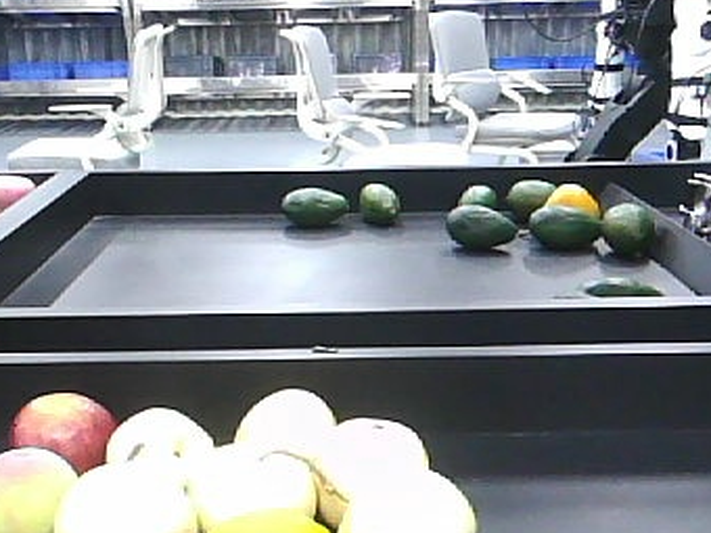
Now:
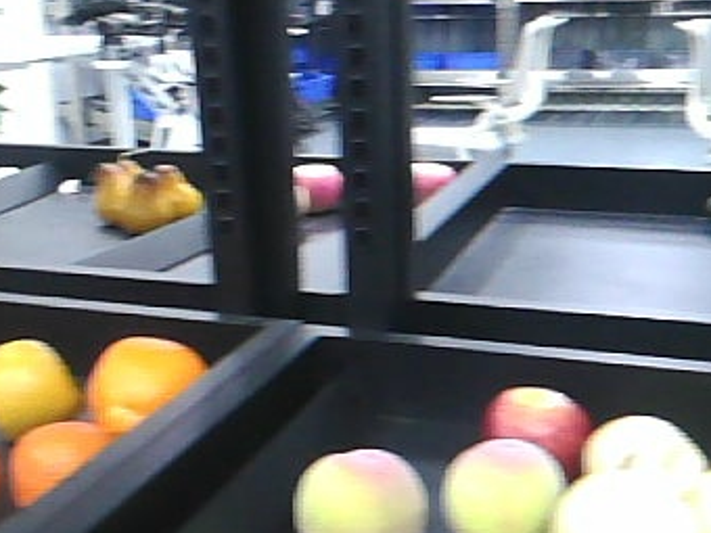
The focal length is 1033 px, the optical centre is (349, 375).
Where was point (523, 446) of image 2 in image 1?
[37, 453]
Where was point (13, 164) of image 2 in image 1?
out of view
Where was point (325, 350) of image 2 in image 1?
out of view
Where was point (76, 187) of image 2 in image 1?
out of view
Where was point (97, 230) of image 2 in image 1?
out of view
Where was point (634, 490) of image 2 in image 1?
[123, 480]
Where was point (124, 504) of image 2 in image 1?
out of view
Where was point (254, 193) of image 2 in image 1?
out of view
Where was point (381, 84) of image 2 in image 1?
out of view
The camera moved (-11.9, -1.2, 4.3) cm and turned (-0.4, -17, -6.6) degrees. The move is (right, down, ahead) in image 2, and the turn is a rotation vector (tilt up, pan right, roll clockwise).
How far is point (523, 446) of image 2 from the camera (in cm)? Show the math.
Same point in image 1: (37, 453)
Lens distortion: small
With the camera's turn undone = (37, 453) rotated by (0.4, 17, 6.6) degrees = (346, 425)
Disparity in x = 346 - 523 = -177 px
Pixels from centre = 346 - 349 = -3 px
Depth = (focal length * move right - pixels from centre * move ahead) / disparity = (1033 * (-11.9) - (-3) * 4.3) / (-177) = (-12292.7 - (-12.9)) / (-177) = -12279.8 / (-177) = 69.4 cm
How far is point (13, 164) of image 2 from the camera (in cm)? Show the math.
Same point in image 1: out of view, so can't triangulate
Depth ~ 187.4 cm
